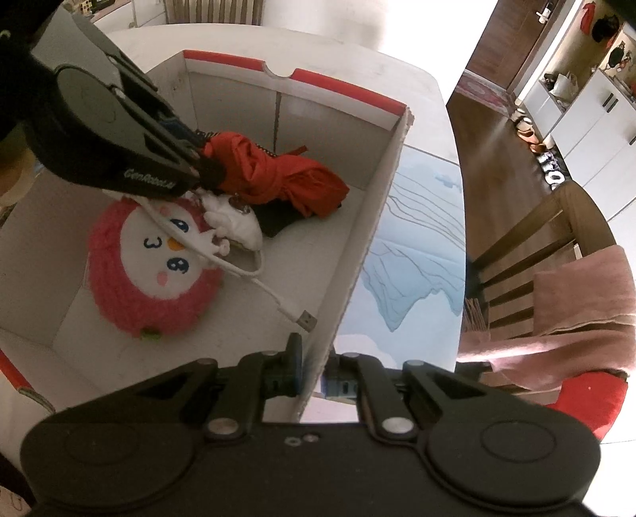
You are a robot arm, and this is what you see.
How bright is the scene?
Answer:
Brightly lit, with some washed-out white areas
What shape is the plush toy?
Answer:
Roughly round
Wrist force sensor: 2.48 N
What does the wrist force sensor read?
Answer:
2.48 N
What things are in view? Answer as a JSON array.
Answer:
["open box", "pink plush toy", "white USB cable", "red fabric bow", "table", "wooden chair", "pink cloth", "shoes", "white cabinets", "door", "black grippers"]
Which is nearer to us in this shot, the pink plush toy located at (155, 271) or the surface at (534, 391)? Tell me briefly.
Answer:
The pink plush toy located at (155, 271) is in front.
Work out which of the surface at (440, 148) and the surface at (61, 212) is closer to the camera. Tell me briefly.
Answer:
The surface at (61, 212) is in front.
